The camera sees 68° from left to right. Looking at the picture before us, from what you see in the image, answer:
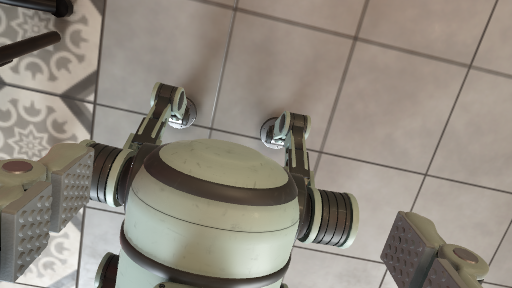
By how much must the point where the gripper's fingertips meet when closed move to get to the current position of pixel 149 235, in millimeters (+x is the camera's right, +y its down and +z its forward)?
(-138, 98, 361)

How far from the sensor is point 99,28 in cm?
101.1

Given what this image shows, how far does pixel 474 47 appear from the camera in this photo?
3.439ft

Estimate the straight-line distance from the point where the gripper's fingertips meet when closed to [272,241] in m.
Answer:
0.388

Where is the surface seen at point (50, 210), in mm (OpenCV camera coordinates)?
(-60, 19, 111)

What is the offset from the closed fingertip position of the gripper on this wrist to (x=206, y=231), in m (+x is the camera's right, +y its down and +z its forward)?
(-0.059, 0.088, 0.341)

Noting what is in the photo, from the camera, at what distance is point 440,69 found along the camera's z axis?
106.6 centimetres

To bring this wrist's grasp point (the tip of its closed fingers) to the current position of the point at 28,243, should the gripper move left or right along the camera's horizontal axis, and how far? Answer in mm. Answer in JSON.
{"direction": "left", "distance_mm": 57}

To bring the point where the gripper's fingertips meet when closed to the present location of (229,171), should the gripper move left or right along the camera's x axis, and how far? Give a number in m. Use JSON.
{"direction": "left", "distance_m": 0.031}

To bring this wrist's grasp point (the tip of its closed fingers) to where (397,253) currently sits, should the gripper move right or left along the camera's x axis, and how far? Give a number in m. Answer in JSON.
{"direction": "right", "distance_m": 0.057}

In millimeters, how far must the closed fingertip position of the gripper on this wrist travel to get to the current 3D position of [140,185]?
403

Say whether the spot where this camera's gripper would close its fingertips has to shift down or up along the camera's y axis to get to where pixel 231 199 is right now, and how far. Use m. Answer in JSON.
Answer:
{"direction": "down", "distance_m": 0.047}

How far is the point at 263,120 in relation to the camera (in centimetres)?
110.3

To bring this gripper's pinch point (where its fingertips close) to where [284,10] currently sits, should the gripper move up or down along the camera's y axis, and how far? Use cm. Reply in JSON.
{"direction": "up", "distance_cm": 37.4}

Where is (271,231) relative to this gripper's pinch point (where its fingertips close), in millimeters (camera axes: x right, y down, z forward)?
(25, 94, 365)

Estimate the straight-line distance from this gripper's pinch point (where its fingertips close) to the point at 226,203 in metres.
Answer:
0.348

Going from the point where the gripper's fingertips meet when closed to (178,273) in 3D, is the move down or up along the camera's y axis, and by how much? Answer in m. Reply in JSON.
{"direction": "down", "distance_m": 0.148}

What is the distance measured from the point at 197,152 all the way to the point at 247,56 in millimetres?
579

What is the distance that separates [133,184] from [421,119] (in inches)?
34.65

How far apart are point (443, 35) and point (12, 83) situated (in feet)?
3.885
